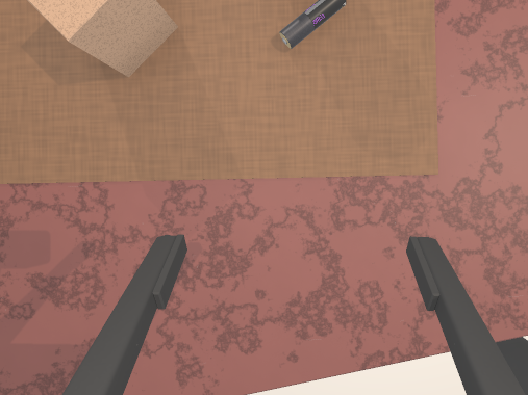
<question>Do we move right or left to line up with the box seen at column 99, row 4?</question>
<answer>Left.</answer>
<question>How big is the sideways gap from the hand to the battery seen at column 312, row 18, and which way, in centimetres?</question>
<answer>Right: 1.3 cm.</answer>
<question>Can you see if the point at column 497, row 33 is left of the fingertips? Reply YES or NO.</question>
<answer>NO.</answer>
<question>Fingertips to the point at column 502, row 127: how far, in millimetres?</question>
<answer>283 mm.</answer>
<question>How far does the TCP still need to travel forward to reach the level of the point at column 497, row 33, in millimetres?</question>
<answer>254 mm.</answer>
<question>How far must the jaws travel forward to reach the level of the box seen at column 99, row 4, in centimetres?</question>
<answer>18.4 cm.</answer>
